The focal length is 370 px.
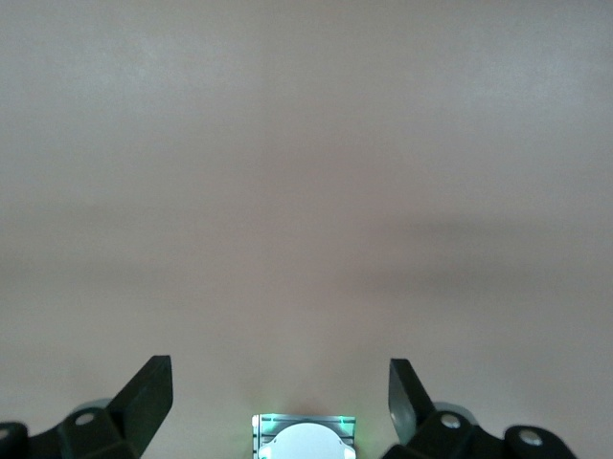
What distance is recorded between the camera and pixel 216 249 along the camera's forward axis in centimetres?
61.1

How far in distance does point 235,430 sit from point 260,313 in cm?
26.0

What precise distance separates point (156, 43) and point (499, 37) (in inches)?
19.40

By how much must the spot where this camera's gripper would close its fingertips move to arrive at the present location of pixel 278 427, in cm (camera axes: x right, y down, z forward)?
(-4.8, 32.0, 54.5)

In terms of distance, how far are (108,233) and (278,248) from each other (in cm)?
27.8

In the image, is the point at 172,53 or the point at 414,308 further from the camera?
the point at 414,308

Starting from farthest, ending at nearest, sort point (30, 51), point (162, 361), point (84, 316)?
point (84, 316)
point (30, 51)
point (162, 361)

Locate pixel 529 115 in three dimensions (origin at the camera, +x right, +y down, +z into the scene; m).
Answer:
(0.334, -0.176, 0.556)

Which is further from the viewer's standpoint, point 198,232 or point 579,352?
point 579,352

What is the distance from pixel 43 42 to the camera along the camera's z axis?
52.6 centimetres

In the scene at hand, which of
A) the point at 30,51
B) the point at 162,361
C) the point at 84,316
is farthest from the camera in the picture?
the point at 84,316

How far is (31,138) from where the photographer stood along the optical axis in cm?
56.1

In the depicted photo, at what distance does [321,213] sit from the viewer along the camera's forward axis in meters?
0.596

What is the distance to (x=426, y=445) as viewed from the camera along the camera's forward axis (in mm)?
95

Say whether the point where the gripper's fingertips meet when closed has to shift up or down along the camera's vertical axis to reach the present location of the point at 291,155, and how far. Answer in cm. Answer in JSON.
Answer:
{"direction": "up", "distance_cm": 17.6}

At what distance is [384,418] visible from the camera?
70.5cm

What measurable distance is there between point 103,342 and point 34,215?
0.247 metres

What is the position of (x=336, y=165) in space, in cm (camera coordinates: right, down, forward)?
(4.3, -10.1, 57.6)

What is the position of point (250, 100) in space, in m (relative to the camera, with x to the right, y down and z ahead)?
(-0.087, -0.193, 0.549)

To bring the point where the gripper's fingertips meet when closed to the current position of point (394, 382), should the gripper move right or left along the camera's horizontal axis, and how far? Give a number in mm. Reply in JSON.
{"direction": "right", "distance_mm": 44}

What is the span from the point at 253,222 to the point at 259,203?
0.033 metres

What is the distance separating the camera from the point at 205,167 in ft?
1.888

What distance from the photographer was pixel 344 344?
2.169 ft

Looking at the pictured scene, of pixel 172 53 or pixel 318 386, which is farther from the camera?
pixel 318 386

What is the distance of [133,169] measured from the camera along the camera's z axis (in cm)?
57.5

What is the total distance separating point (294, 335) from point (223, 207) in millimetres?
255

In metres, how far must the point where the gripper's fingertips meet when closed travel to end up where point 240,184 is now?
0.450
